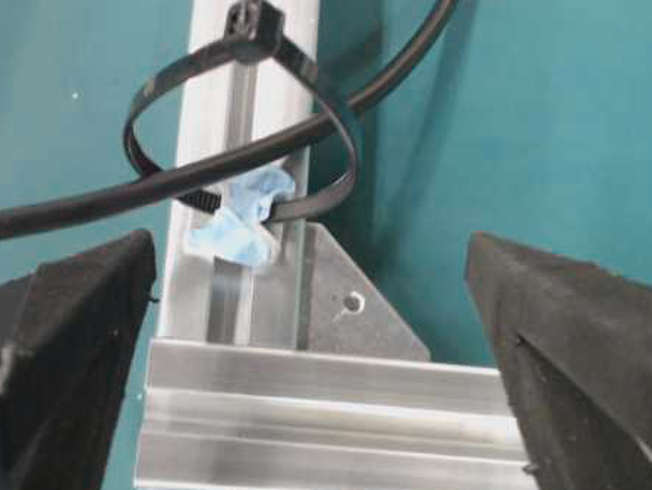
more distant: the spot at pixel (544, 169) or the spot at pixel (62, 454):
the spot at pixel (544, 169)
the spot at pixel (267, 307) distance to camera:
202 mm
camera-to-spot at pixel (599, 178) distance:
256 mm
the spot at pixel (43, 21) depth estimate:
246 mm
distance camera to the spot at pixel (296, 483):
192 mm
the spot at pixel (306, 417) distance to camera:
199 mm
